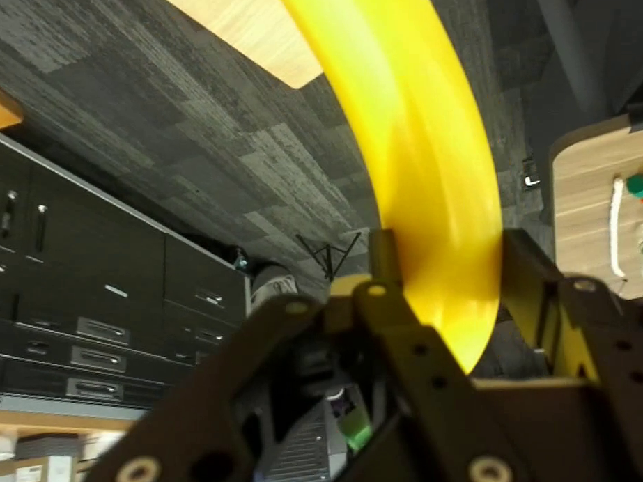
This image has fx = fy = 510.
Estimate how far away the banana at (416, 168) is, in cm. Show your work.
True size ≈ 3.5 cm
Edge pixels: (373, 186), (487, 139)
Size in the image = √((487 − 373)² + (186 − 139)²) = 123 px
Distance = focal length × true size ÷ size in the image = 510 × 3.5 ÷ 123 = 14.5 cm
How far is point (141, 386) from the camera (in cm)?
169.1
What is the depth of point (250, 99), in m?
1.640
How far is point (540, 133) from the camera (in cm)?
168.0
